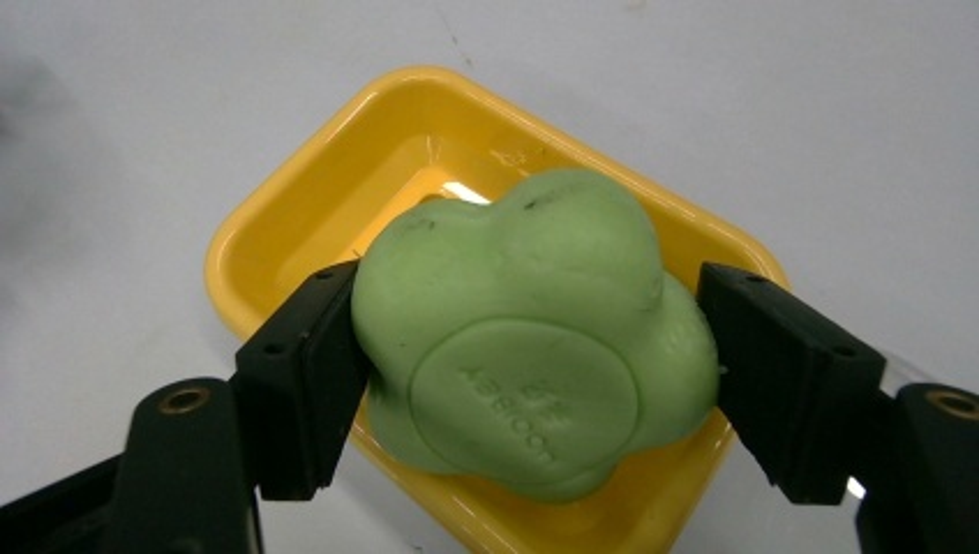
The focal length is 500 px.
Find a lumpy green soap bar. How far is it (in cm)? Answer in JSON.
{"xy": [534, 340], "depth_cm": 7.1}
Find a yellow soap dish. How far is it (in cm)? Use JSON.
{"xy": [426, 137], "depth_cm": 15.9}
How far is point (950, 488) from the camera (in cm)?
5.0
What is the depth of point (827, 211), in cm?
15.6
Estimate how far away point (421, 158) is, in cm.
16.2
